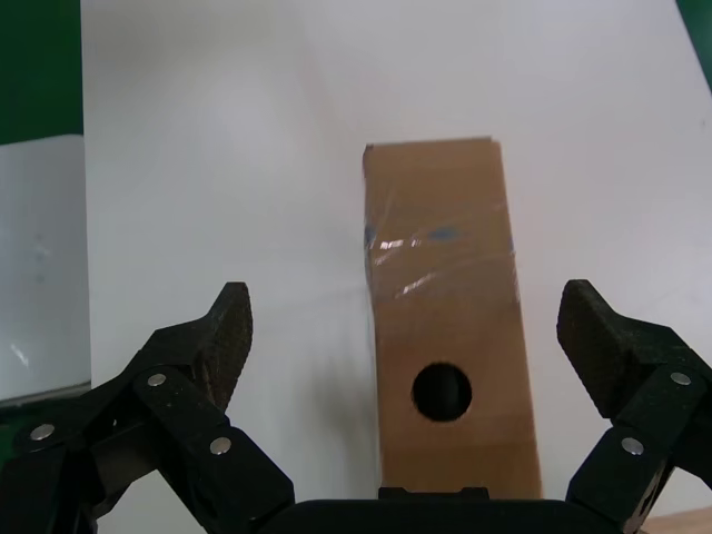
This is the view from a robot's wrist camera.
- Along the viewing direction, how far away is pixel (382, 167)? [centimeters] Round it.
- ~18 centimetres
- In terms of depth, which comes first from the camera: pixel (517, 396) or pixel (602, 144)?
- Pixel (517, 396)
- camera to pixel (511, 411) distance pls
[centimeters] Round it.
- ~15 centimetres
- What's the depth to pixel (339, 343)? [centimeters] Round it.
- ~42 centimetres
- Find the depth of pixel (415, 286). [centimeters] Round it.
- ~16 centimetres
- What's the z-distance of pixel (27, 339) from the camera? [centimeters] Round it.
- ~78 centimetres
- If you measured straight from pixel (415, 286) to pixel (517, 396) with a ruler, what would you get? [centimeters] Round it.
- ~5 centimetres
